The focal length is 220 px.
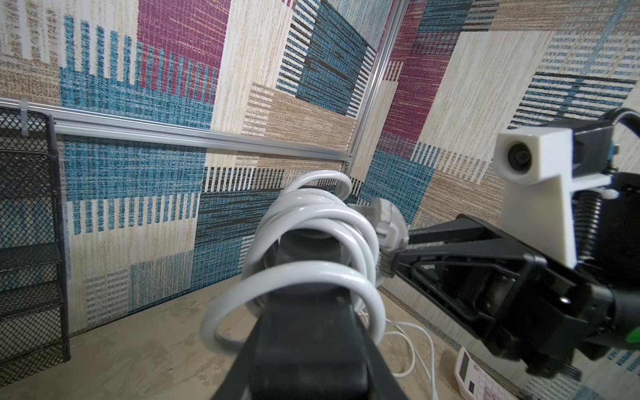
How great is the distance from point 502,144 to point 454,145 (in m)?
0.58

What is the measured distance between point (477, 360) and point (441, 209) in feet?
1.40

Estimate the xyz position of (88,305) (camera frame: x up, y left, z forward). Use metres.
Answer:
(-0.193, 0.407, 0.412)

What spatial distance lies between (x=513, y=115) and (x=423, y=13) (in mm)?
394

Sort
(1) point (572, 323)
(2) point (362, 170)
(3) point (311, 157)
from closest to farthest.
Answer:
1. (1) point (572, 323)
2. (3) point (311, 157)
3. (2) point (362, 170)

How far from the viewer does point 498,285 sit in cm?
15.7

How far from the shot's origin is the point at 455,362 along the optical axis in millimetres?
609

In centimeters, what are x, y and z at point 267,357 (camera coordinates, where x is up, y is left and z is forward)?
(-4.3, 1.2, 6.3)

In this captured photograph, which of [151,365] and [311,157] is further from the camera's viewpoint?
[311,157]

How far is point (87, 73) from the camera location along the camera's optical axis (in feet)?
0.98

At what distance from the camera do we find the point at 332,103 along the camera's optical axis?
27.44 inches

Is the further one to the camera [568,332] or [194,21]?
[194,21]

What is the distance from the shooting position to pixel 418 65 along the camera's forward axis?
2.326 ft

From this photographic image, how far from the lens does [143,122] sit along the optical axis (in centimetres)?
36.0

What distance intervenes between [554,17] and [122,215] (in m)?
1.00

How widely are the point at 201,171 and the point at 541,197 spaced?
1.678 ft

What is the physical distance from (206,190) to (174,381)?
0.34 m

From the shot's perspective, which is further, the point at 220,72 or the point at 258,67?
the point at 258,67

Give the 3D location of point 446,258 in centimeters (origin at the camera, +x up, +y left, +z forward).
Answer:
(-4.3, -9.6, 15.8)

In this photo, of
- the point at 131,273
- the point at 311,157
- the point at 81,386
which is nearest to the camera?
the point at 81,386

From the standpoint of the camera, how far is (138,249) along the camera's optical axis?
444 millimetres

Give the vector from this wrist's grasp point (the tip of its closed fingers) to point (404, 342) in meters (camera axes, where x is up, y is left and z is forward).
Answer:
(-0.331, -0.260, 0.518)

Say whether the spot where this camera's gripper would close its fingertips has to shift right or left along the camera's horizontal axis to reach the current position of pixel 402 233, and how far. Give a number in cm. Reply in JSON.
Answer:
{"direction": "right", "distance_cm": 7.1}

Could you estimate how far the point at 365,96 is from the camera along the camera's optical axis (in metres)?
0.81

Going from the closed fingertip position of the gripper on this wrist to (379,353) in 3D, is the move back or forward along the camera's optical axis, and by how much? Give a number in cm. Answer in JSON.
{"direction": "back", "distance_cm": 2.3}

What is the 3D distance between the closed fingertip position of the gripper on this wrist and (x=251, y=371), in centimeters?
3.8

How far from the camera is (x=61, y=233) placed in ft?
1.07
